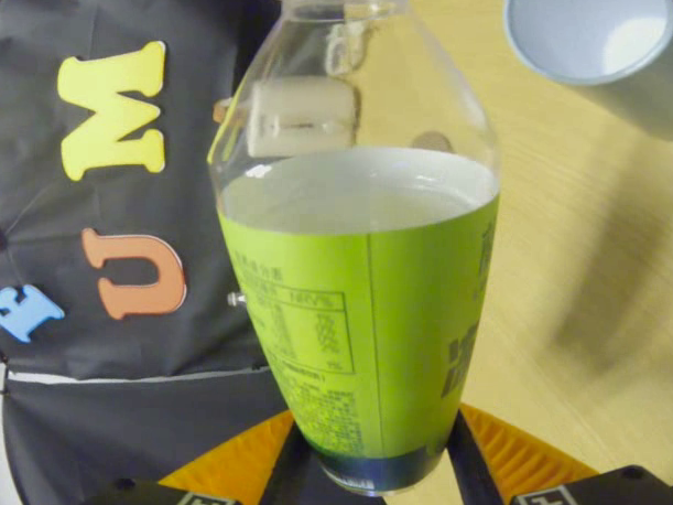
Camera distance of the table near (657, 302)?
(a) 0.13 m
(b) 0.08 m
a
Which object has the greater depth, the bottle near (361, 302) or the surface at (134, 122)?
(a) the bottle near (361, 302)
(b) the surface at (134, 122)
b
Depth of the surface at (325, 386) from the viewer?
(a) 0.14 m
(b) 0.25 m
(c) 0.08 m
c
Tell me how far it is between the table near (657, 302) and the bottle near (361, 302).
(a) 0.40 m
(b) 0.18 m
b
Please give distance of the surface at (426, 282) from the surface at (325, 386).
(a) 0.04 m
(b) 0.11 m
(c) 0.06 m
a
